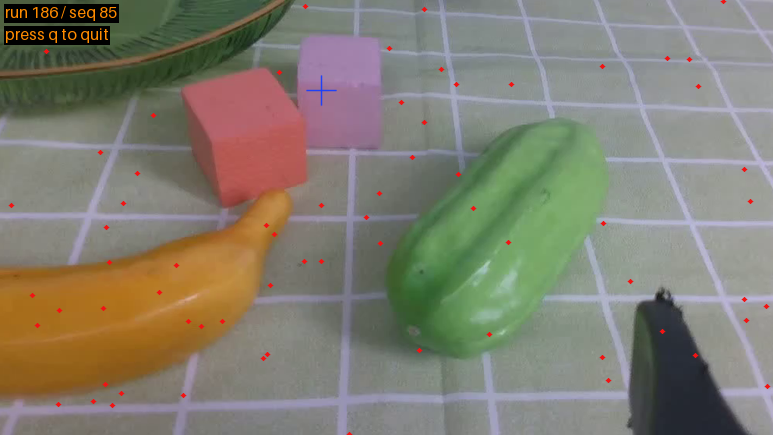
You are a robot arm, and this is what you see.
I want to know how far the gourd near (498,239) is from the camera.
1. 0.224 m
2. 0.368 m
1.
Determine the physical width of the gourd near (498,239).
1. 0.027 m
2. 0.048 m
2.
